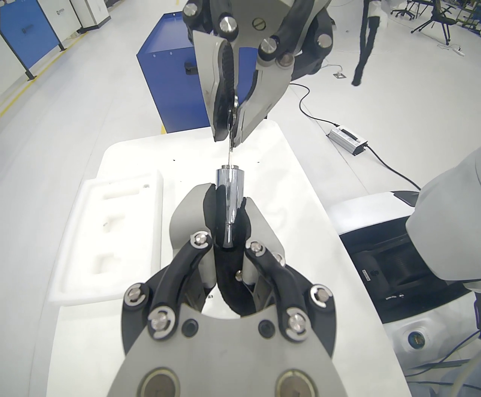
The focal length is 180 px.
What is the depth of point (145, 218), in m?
0.401
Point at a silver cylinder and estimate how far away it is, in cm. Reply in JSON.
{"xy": [229, 177], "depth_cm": 12.0}
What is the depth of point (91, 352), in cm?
29.3
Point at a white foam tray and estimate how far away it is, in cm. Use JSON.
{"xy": [109, 250], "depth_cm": 36.7}
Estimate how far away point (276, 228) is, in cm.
40.7
